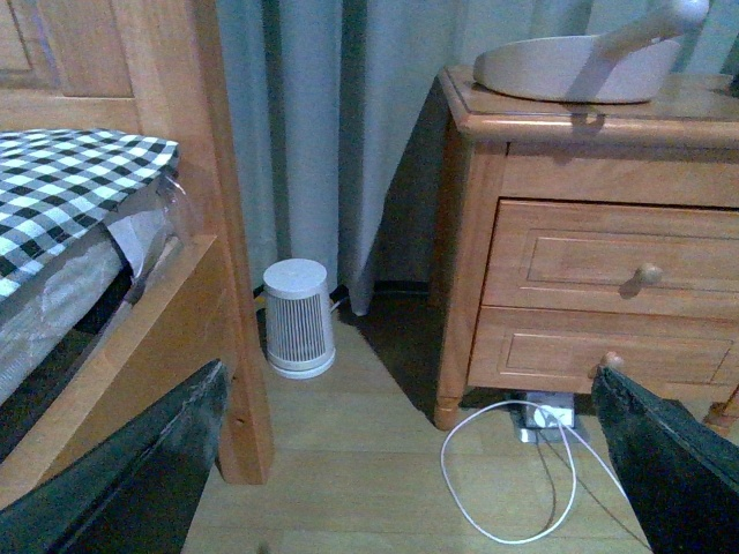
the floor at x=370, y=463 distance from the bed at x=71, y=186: 58 cm
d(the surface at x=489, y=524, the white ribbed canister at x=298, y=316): 44 cm
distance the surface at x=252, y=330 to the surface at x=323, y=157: 40 cm
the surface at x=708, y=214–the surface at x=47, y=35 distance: 66 cm
